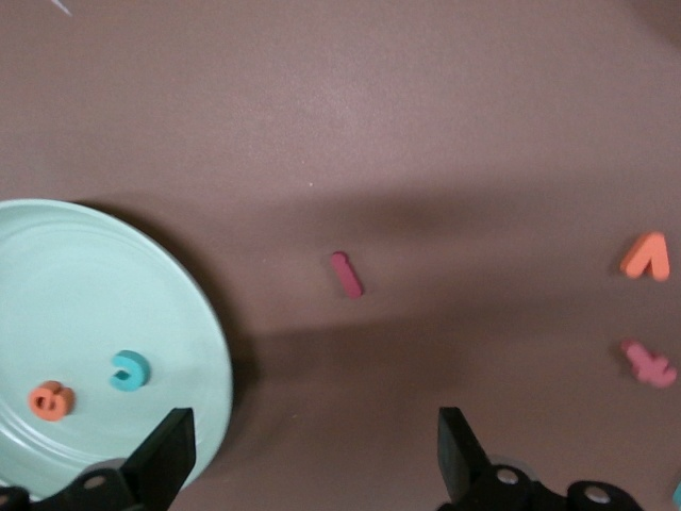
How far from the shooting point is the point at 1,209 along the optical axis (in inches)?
8.47

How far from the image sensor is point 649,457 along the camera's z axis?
250 millimetres

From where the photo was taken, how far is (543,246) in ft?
0.742

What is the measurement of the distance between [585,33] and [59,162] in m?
0.289

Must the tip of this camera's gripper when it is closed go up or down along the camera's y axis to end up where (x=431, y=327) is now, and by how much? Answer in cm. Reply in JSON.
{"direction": "up", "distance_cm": 2.3}

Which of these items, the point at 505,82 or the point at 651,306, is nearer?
the point at 505,82

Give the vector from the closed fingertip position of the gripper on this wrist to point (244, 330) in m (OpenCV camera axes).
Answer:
(-0.050, -0.020, 0.085)

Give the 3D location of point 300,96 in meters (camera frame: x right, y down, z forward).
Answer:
(-0.023, -0.086, 0.217)

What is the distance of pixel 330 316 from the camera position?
244 millimetres

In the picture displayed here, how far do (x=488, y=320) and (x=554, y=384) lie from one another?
5.8 cm

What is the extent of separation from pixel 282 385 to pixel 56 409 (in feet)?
0.478

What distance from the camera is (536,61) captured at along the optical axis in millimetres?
205

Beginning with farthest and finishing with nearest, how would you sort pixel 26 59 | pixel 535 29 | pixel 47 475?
pixel 47 475
pixel 26 59
pixel 535 29

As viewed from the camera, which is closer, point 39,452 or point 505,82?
point 505,82

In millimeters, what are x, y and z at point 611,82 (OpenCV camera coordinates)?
(134, -89, 205)

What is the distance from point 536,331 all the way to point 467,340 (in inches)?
1.56

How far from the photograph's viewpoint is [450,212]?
0.226 metres

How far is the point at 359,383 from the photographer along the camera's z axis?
253mm

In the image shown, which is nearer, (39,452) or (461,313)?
(461,313)

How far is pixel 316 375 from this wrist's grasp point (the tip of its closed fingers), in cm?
9.0

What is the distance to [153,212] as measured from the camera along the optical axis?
9.30 inches

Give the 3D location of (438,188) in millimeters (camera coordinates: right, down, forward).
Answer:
(51, -39, 223)

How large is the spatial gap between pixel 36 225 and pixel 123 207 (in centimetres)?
4.7

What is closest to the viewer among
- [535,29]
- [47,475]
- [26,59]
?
[535,29]

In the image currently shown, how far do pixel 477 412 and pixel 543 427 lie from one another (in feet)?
0.136

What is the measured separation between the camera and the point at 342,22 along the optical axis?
207 millimetres

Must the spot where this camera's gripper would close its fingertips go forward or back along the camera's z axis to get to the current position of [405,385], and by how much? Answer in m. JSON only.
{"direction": "forward", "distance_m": 0.087}
